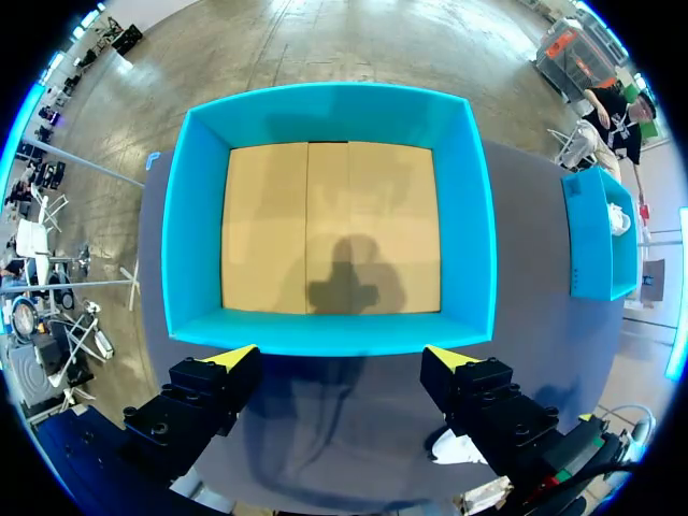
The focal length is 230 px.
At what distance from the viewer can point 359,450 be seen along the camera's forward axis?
343 millimetres

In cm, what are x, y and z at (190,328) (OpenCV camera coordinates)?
(-18.4, 7.9, 22.4)

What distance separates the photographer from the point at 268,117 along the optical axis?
10.30 inches

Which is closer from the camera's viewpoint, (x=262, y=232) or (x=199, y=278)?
(x=199, y=278)

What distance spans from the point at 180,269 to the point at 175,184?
106 millimetres

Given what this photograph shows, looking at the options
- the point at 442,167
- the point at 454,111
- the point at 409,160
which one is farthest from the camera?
the point at 409,160

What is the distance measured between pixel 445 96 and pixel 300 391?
0.489m

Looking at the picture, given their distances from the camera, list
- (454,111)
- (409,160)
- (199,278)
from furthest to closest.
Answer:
(409,160) > (199,278) > (454,111)

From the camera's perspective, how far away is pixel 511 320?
13.60 inches

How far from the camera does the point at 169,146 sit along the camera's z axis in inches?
42.31

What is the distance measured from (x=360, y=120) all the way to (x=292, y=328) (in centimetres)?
29.6

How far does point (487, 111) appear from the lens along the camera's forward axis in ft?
3.692

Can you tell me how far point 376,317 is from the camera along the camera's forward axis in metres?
0.324

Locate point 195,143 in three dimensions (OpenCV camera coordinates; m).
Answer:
(-0.204, -0.166, 0.234)

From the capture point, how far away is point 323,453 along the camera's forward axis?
13.50 inches

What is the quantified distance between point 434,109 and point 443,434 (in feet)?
1.830

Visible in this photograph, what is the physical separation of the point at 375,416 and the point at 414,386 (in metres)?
0.091

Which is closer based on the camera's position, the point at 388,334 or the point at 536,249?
the point at 388,334

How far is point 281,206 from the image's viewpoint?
338 mm

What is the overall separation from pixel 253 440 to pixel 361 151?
59.5 cm

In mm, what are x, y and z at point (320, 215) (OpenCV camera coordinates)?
(-32, -73, 339)

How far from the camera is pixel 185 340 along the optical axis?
0.203 meters

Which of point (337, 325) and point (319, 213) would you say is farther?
point (319, 213)
